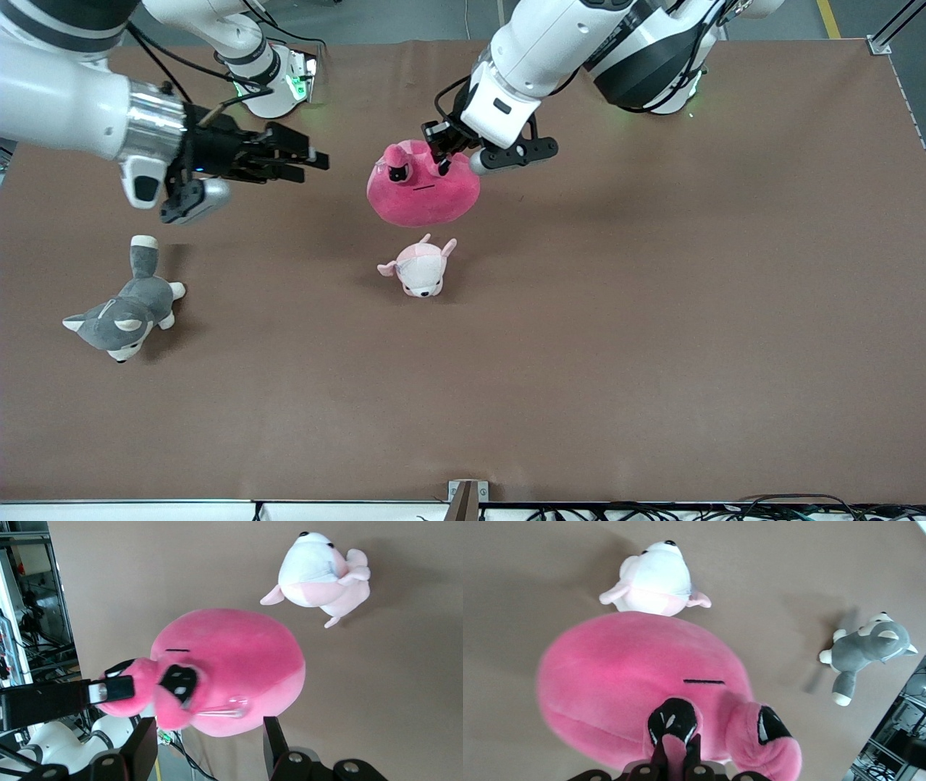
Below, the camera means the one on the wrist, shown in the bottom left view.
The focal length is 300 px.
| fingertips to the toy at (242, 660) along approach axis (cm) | 10.0 |
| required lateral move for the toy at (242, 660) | right |
